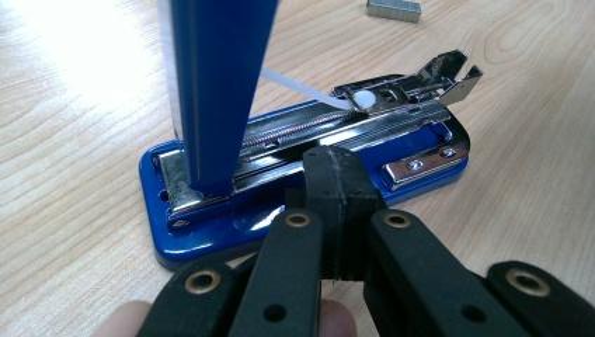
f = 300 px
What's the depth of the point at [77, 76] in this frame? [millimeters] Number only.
146
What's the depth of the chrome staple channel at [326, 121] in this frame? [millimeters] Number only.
118
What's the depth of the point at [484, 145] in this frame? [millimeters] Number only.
151
